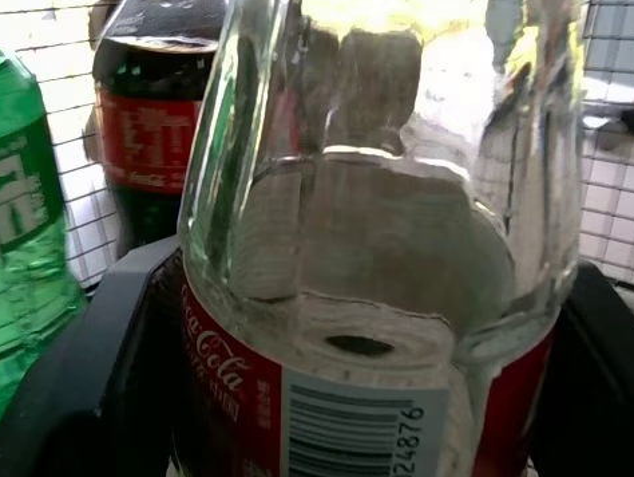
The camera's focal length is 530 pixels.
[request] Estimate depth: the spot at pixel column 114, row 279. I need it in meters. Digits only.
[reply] 0.073
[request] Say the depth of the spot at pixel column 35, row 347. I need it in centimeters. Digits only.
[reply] 16.2
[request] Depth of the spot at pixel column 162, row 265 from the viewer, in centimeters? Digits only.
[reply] 7.4
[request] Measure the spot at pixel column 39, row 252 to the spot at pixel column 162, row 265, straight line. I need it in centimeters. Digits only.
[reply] 10.1
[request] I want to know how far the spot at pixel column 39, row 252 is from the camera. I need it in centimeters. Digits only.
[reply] 15.4
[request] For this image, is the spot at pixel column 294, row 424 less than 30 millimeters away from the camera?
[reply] no
